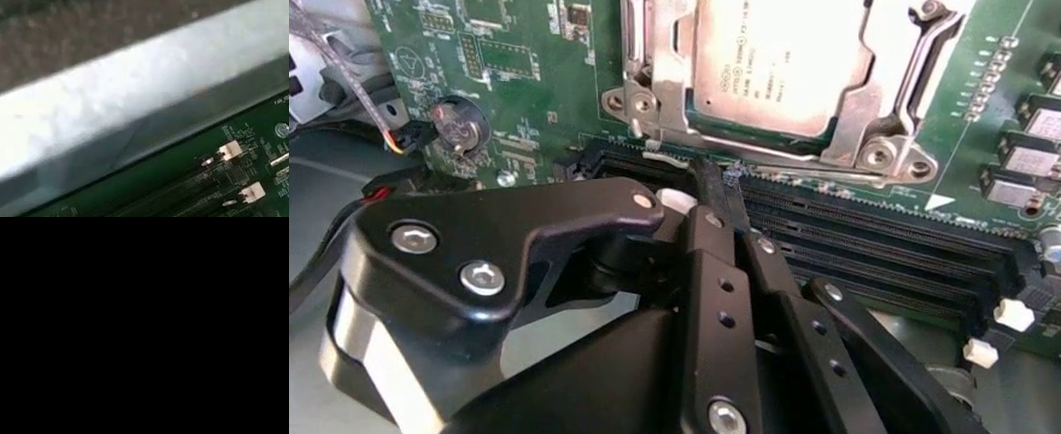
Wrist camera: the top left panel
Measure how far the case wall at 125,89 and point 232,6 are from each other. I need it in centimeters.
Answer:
Roughly 1.2 cm.
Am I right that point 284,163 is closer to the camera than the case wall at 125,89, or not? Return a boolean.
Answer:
false
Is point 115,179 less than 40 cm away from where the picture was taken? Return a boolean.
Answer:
true
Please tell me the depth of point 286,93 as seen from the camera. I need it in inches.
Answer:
About 8.2 in.
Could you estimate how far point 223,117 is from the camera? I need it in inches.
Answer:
Estimated at 7.5 in.
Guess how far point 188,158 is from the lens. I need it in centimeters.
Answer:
The camera is 18.3 cm from point 188,158.
